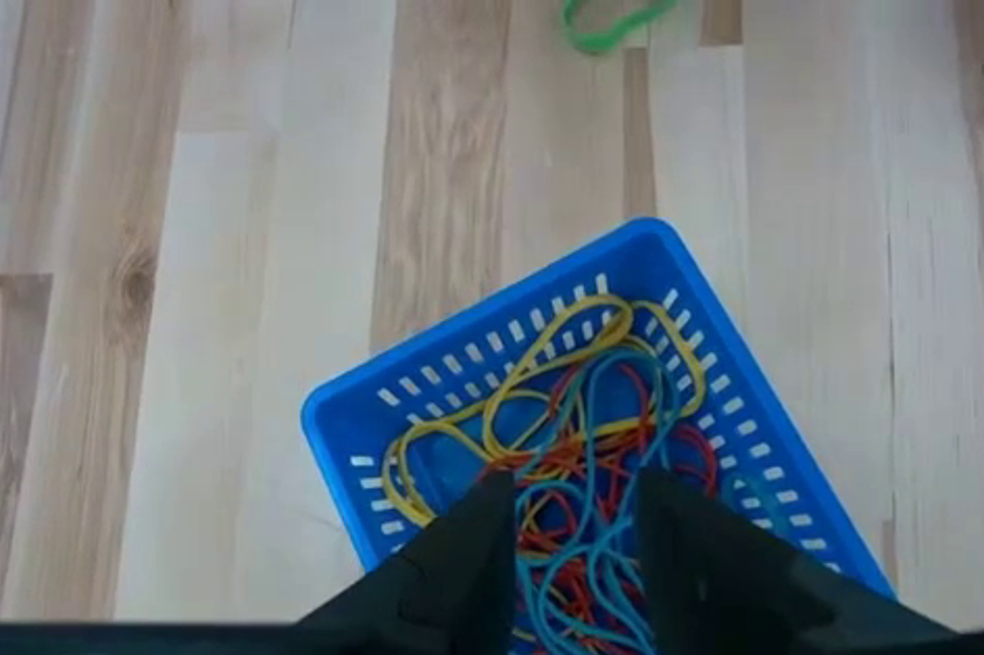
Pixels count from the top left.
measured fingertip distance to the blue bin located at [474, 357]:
9.8 cm.
